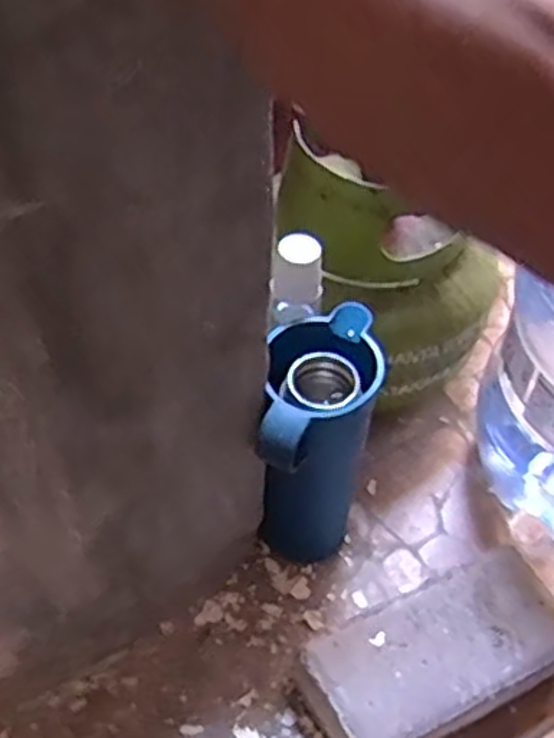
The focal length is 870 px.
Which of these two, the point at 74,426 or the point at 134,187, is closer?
the point at 134,187

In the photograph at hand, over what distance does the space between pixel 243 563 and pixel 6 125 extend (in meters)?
0.51

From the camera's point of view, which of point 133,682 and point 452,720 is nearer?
point 452,720

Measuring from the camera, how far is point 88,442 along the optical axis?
0.52m

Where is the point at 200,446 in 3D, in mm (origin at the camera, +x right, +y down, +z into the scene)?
(-51, 54, 594)

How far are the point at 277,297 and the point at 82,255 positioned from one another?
10.80 inches

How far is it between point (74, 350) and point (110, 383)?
40 millimetres

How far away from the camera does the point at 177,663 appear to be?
71.5 centimetres

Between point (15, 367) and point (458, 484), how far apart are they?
527 millimetres

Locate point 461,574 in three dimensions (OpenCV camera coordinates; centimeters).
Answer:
(15.5, 17.3, 71.6)

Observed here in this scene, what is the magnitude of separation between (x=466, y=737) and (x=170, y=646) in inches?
10.01

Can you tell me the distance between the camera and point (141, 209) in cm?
41.7

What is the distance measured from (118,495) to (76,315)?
172 mm

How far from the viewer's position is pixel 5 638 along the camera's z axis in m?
0.61

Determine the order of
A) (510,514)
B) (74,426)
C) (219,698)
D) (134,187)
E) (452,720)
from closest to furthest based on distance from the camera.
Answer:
(134,187) → (74,426) → (452,720) → (219,698) → (510,514)

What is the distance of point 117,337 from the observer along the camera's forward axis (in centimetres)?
46.3

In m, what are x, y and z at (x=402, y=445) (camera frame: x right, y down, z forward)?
(0.128, 0.079, 0.885)

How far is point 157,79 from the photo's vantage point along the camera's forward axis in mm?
378

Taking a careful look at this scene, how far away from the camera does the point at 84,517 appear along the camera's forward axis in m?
0.57

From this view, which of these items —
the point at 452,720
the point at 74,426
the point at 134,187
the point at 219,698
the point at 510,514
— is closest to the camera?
the point at 134,187

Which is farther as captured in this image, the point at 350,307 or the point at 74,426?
the point at 350,307

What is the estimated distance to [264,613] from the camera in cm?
75.0

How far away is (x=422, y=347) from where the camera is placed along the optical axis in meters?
0.77
